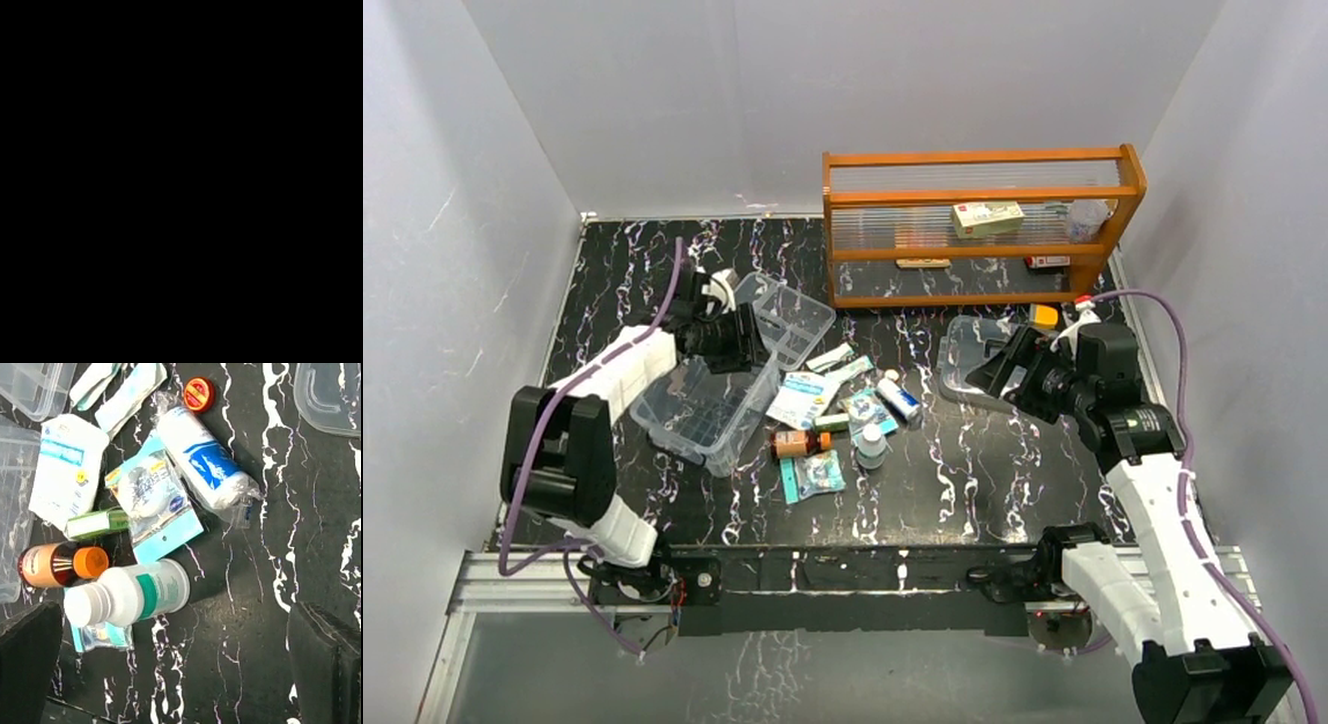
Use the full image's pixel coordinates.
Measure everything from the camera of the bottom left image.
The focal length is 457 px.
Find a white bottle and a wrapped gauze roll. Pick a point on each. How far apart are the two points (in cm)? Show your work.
White bottle: pixel (131, 596), depth ≈ 32.9 cm
Wrapped gauze roll: pixel (200, 461), depth ≈ 32.3 cm
Difference across the image ≈ 10.8 cm
Depth difference = 32.9 - 32.3 = 0.6 cm
Distance = √(difference across the image² + depth difference²) = √(10.8² + 0.6²) = 10.8 cm
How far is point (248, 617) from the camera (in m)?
0.35
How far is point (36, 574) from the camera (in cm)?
43.7
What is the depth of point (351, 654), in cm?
9.5
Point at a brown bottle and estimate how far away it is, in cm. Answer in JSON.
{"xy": [60, 563], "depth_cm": 42.0}
